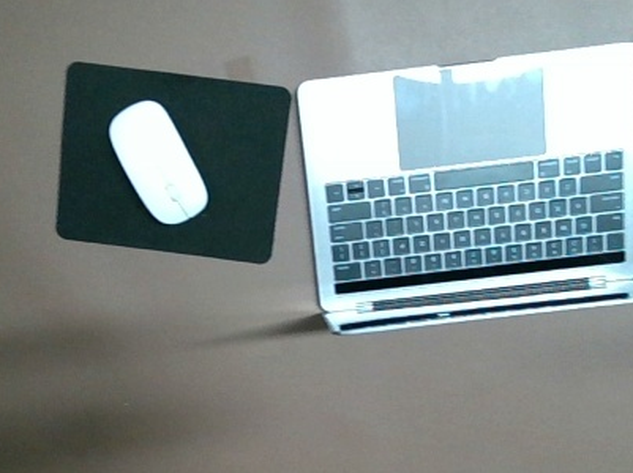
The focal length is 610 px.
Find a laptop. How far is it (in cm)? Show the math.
Position in the image: (475, 188)
Endpoints: (466, 64), (496, 315)
Apparent size = √((496 - 466)² + (315 - 64)²) = 253 px
Actual size ≈ 22.7 cm
Distance from the camera = focal length · actual size / apparent size = 610 · 22.7 / 253 = 54.7 cm
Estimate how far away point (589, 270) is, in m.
0.570
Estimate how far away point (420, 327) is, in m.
0.587
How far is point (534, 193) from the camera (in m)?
0.558
